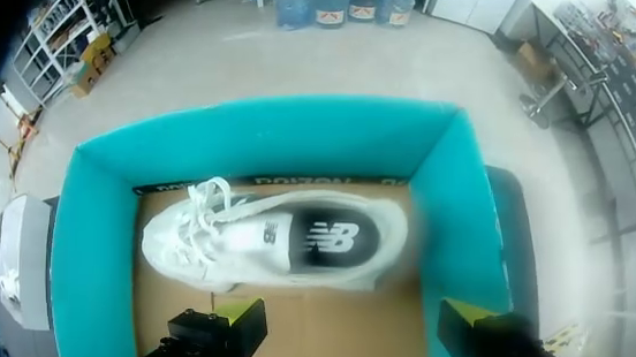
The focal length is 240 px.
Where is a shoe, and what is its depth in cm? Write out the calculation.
Position in the image: (218, 240)
Edges: (269, 285), (279, 194)
Span in the image = √((279 − 269)² + (285 − 194)²) = 92 px
Physical span ≈ 7.3 cm
Depth = focal length × physical span / span in the image = 240 × 7.3 / 92 = 19.0 cm
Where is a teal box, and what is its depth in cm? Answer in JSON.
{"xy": [421, 142], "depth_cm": 22.0}
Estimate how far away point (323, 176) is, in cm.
27.9
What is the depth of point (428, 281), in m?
0.26
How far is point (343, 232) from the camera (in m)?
0.24
